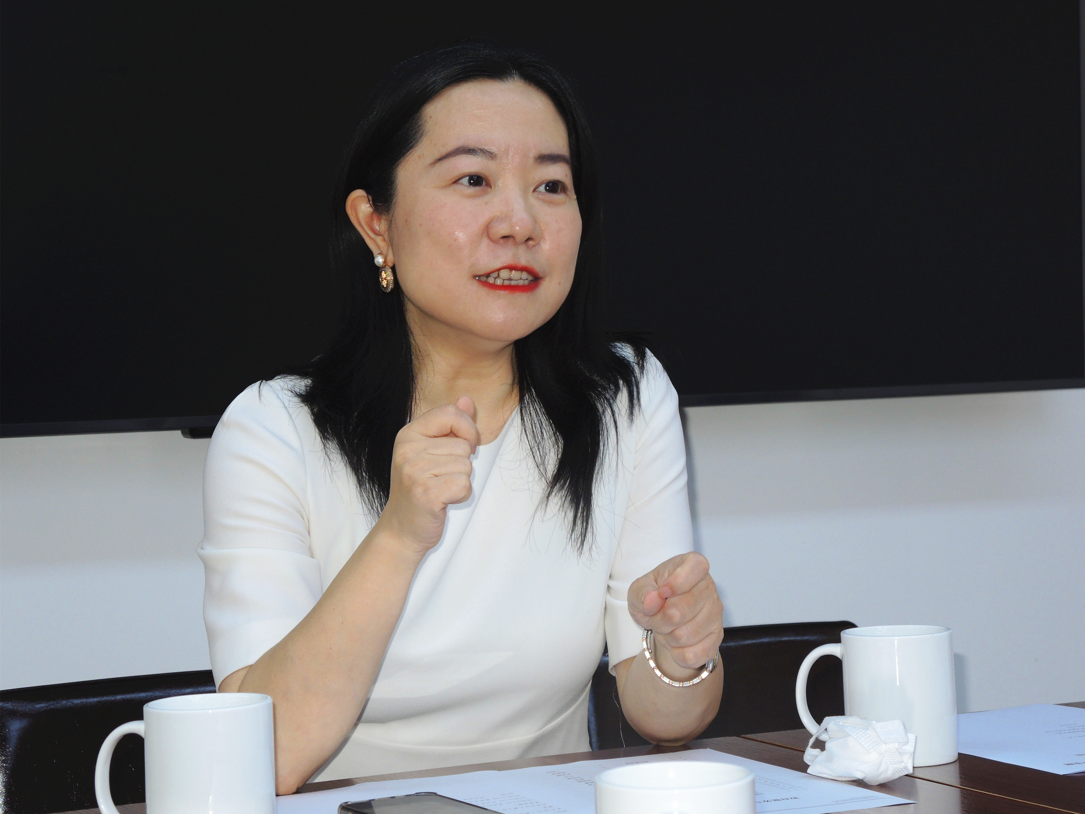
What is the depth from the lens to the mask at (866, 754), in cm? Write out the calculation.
Edges: (806, 746), (914, 754)
Real span parallel to the image plane ~ 7.7 cm
Span in pixels = sqrt((914 - 806)**2 + (754 - 746)**2) = 108 px
Focal length ~ 2670 px
Depth = focal length * real span / span in pixels = 2670 * 7.7 / 108 = 190.4 cm
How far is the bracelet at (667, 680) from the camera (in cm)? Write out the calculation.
Edges: (641, 644), (717, 665)
Real span parallel to the image plane ~ 5.5 cm
Span in pixels = sqrt((717 - 641)**2 + (665 - 644)**2) = 79 px
Depth = focal length * real span / span in pixels = 2670 * 5.5 / 79 = 185.9 cm
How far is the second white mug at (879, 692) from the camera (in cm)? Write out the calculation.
Edges: (796, 696), (956, 696)
Real span parallel to the image plane ~ 11.9 cm
Span in pixels = 956 - 796 = 160 px
Depth = focal length * real span / span in pixels = 2670 * 11.9 / 160 = 198.6 cm
